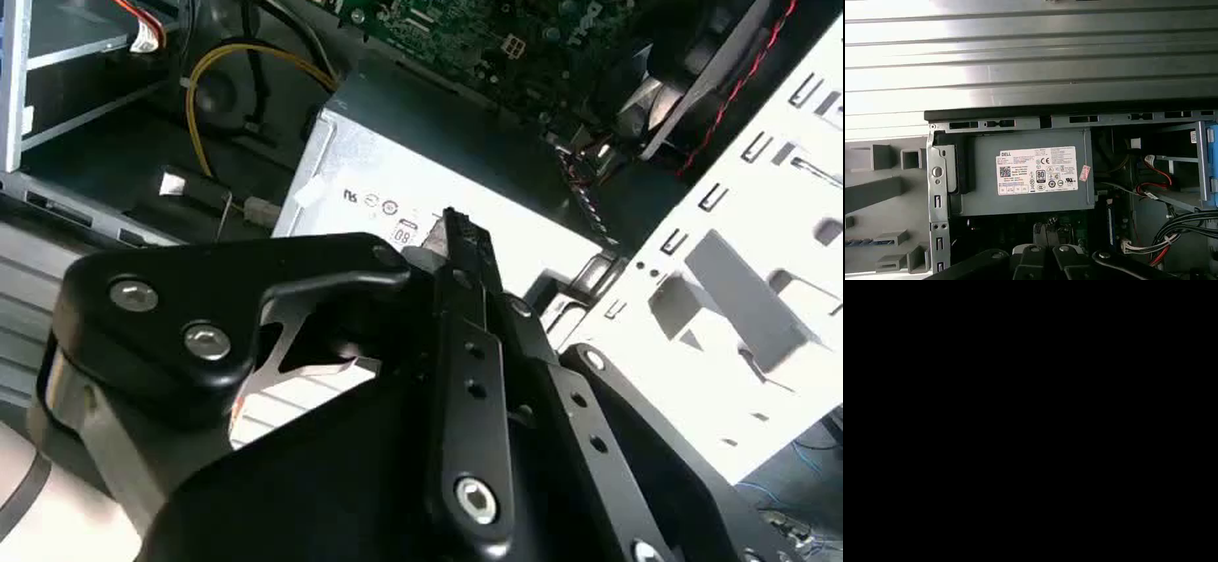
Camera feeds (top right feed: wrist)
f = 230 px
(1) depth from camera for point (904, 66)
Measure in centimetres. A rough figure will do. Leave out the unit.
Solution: 38
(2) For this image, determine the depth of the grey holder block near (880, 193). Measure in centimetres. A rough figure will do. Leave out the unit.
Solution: 32
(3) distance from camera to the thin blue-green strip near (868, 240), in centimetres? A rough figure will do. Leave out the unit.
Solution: 36
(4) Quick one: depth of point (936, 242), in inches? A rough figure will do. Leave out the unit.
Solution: 8
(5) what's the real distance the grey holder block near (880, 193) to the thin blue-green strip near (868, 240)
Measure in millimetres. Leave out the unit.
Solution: 100
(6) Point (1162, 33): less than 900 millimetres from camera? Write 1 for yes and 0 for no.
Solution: 1
